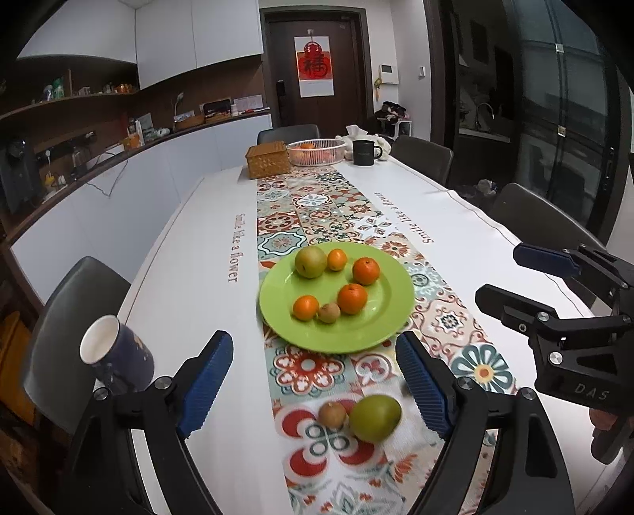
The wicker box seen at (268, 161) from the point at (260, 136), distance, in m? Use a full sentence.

The Euclidean distance from the wicker box seen at (268, 161) to the point at (260, 136) measures 0.566 metres.

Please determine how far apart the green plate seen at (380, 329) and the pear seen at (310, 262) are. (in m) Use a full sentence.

From the green plate seen at (380, 329) to the pear seen at (310, 262) it is 0.140 metres.

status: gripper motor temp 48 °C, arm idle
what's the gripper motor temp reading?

The gripper motor is at 48 °C.

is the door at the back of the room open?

No, it's shut

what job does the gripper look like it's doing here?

It looks like it's moving fruit between the table and a plate.

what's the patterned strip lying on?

The white table

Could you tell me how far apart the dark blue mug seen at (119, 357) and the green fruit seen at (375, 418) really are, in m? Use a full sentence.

Taking depth into account, the dark blue mug seen at (119, 357) and the green fruit seen at (375, 418) are 0.279 metres apart.

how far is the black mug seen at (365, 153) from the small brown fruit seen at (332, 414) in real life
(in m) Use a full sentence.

The straight-line distance between the small brown fruit seen at (332, 414) and the black mug seen at (365, 153) is 0.885 metres.

